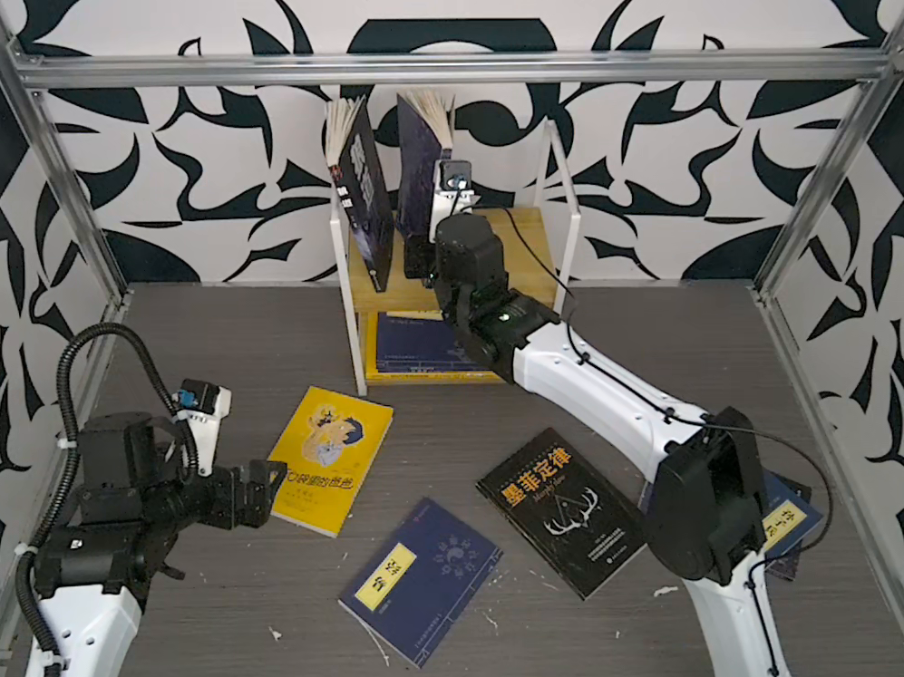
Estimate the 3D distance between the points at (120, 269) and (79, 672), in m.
0.932
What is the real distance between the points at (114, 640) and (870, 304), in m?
1.073
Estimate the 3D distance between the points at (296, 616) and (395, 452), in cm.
26.9
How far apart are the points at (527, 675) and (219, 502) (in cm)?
43.1
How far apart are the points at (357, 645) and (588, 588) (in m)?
0.301
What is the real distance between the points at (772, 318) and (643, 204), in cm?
34.4
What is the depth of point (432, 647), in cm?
84.0
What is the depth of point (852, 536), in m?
0.966
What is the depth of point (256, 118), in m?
1.040
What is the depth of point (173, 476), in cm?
66.9
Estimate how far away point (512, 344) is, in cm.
66.5
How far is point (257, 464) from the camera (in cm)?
70.0
